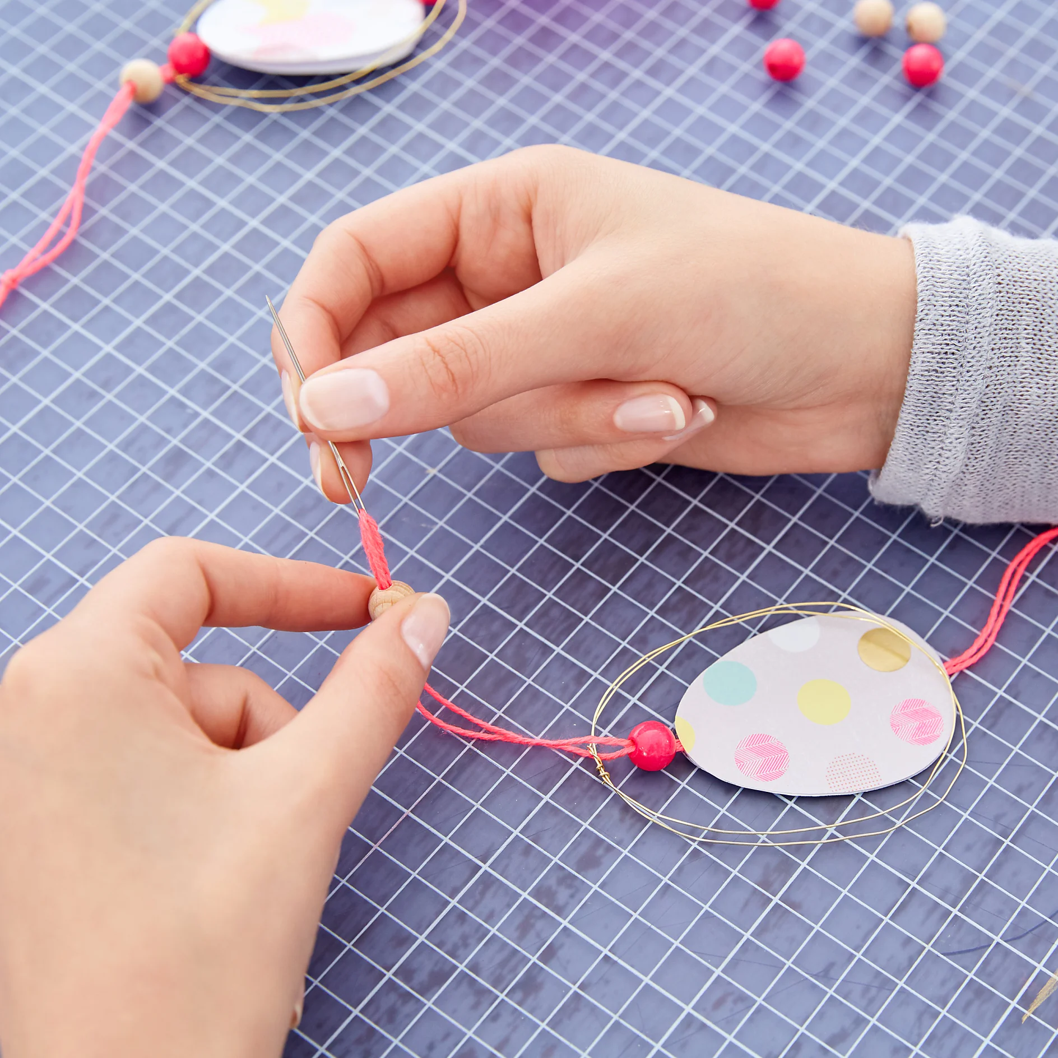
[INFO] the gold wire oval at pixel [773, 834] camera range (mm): 294
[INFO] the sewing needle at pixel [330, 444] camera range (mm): 290
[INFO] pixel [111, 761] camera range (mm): 243
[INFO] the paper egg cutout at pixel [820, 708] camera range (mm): 304
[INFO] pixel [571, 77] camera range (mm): 381
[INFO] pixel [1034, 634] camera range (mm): 314
